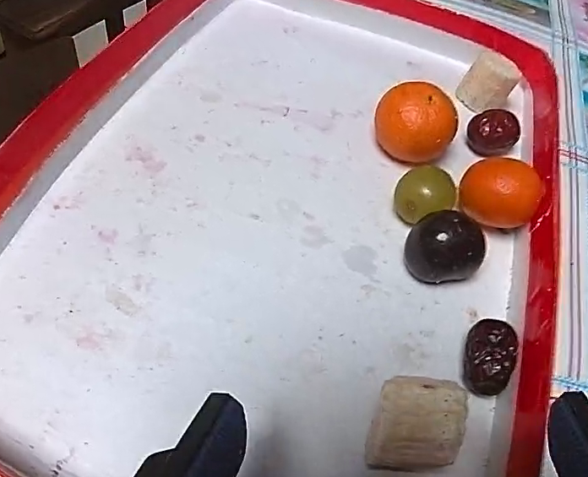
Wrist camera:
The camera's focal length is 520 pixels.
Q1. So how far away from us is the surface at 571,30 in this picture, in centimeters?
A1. Close to 35.7 centimeters.

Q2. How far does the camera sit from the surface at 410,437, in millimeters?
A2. Somewhere near 131 millimeters.

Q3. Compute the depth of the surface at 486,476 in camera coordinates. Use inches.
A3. Around 5.7 inches.

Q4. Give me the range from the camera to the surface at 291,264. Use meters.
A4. 0.191 meters.

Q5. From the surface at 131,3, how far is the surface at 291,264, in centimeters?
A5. About 105.7 centimeters, straight-line.

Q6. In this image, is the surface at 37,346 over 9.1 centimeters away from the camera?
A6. Yes.

